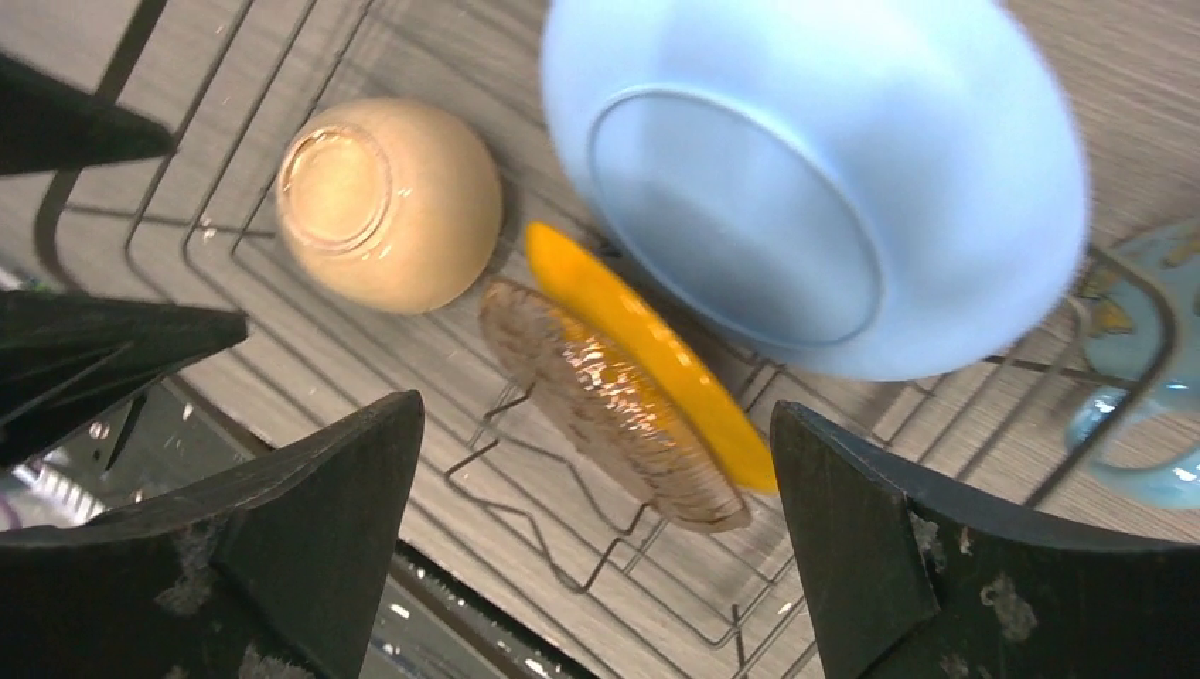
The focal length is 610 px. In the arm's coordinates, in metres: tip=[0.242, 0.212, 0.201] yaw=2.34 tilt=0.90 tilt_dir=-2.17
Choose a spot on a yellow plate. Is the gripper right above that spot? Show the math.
Yellow plate: pixel (576, 282)
Spot straight below the gripper: (638, 389)
Offset right in the picture ≈ -0.023 m
Offset up in the picture ≈ 0.037 m
Picture right, in the arm's axes = (cos(yaw), sin(yaw)) = (cos(2.34), sin(2.34)) = (-0.696, 0.718)
Picture up, in the arm's axes = (-sin(yaw), cos(yaw)) = (-0.718, -0.696)
Move = offset right × picture right + offset up × picture up = -0.023 × (-0.696, 0.718) + 0.037 × (-0.718, -0.696) = (-0.011, -0.042) m
Goal = tip + move = (0.242, 0.212) + (-0.011, -0.042) = (0.231, 0.170) m
Distance to move = √((-0.011)² + (-0.042)²) = 0.043 m
Lined up (within 0.02 m)? 0.043 ≥ 0.02, so no
